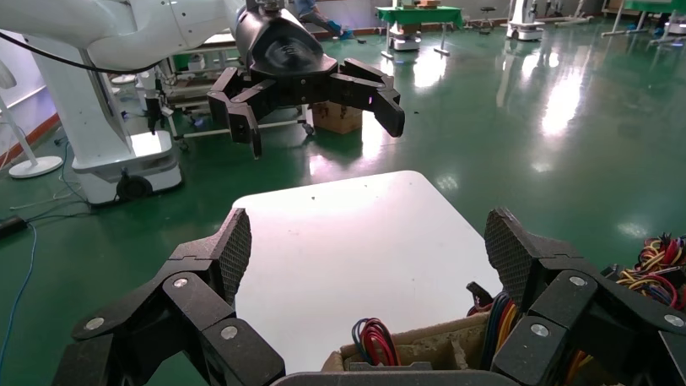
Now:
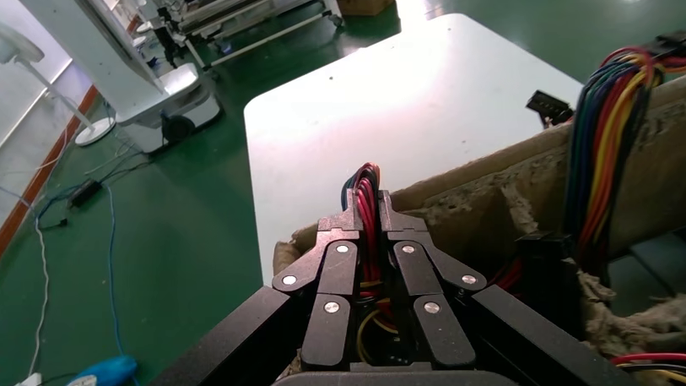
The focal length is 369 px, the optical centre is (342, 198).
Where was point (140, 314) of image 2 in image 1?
[31, 381]
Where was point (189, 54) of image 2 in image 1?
[167, 123]
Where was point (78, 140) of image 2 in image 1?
[12, 171]
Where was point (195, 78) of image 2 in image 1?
[169, 147]
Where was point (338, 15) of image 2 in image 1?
[311, 125]
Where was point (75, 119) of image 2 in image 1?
[17, 149]
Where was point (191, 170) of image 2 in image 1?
[136, 231]
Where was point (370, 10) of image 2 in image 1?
[339, 129]
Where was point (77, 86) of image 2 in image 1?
[32, 117]
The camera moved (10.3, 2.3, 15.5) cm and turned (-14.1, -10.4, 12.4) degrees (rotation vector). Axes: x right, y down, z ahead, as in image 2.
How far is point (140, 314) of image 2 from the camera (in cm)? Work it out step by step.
Same point in image 1: (31, 381)
Lens distortion: small
Corrected for the turn = (31, 381) rotated by (14.1, 10.4, -12.4) degrees = (180, 308)
Disparity in x = 180 - 140 = 40 px
Pixels from centre = 180 - 342 = -162 px
Depth = (focal length × move right - pixels from centre × move ahead) / disparity = (369 × 10.3 - (-162) × 15.5) / 40 = (3800.7 - (-2511)) / 40 = 6311.7 / 40 = 157.8 cm
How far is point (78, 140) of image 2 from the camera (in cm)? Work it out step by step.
Same point in image 1: (12, 171)
Lens distortion: small
Corrected for the turn = (12, 171) rotated by (14.1, 10.4, -12.4) degrees = (103, 145)
Disparity in x = 103 - 78 = 25 px
Pixels from centre = 103 - 342 = -239 px
Depth = (focal length × move right - pixels from centre × move ahead) / disparity = (369 × 10.3 - (-239) × 15.5) / 25 = (3800.7 - (-3704.5)) / 25 = 7505.2 / 25 = 300.2 cm
